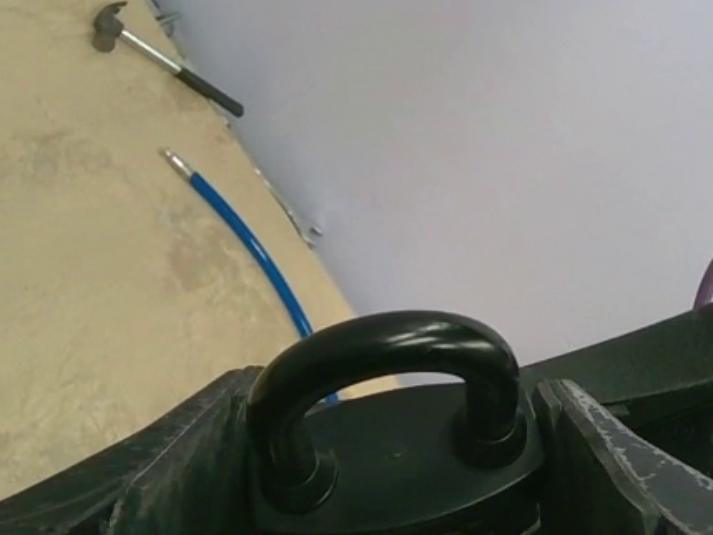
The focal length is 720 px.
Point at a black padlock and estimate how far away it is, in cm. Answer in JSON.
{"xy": [393, 485], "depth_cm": 11.8}
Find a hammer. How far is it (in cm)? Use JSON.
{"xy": [110, 29], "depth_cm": 64.3}
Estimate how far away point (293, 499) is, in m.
0.114
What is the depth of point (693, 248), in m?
0.690
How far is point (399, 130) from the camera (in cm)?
74.6
